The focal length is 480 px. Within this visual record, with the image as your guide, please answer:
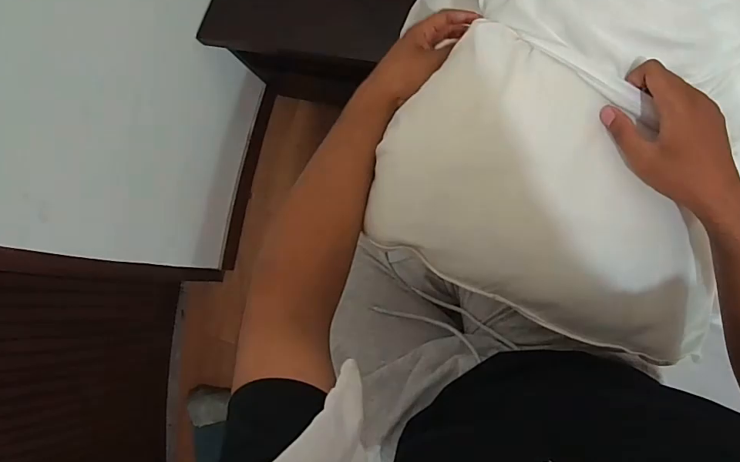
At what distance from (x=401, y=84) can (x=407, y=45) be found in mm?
51

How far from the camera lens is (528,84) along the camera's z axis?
366 mm

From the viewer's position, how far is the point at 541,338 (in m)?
0.511

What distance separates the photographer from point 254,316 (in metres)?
0.391

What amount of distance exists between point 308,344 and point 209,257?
0.839m

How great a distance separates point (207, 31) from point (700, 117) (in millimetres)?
971

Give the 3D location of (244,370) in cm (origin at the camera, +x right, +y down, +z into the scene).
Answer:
(-10.7, 11.5, 37.0)

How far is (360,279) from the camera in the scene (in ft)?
2.119

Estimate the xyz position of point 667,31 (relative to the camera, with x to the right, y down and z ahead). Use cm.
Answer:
(26.0, -17.4, 33.2)

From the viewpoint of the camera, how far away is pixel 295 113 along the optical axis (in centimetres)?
139.8

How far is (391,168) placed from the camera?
0.426m

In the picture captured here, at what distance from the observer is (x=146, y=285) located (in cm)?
139.2

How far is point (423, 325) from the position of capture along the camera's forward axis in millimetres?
596

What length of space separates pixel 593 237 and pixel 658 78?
0.143 metres

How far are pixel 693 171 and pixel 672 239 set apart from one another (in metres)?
0.085

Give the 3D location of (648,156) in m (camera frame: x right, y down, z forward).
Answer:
(0.214, -0.053, 0.317)

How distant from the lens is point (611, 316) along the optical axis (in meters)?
0.382
